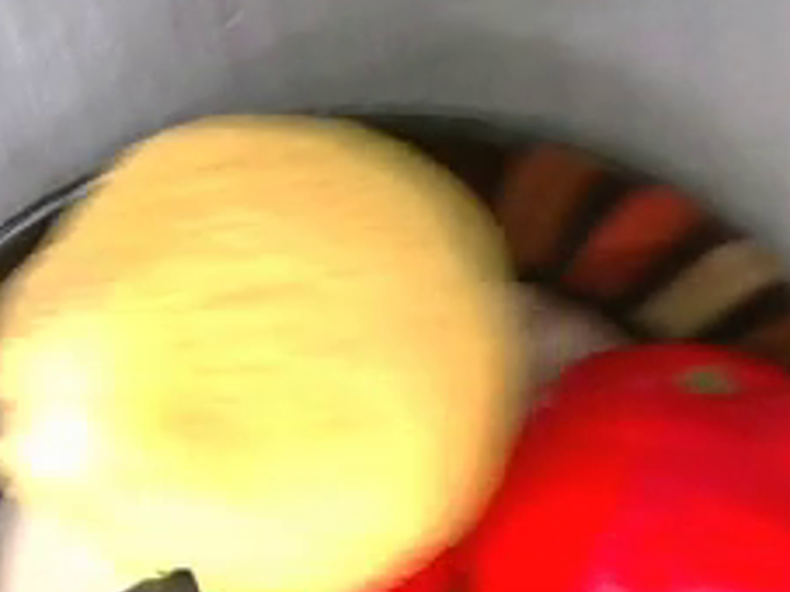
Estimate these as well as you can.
Input: Please work out how wide the lemon is.
Output: Approximately 0.073 metres.
Input: Give the depth of the lemon relative to the camera.
Output: It's about 0.178 metres away.
